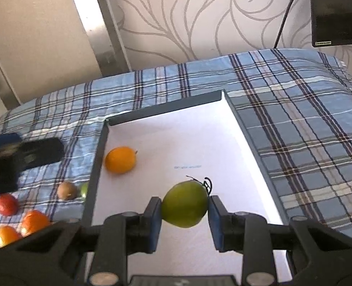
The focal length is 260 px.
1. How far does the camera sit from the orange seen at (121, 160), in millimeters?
316
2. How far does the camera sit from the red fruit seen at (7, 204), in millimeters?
307
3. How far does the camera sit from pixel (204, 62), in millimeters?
503
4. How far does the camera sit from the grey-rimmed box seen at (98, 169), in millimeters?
301
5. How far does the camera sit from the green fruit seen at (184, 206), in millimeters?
132
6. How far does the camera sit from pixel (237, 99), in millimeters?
399
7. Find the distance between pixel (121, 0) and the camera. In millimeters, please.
552
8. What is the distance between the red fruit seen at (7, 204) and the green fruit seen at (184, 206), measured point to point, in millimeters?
299
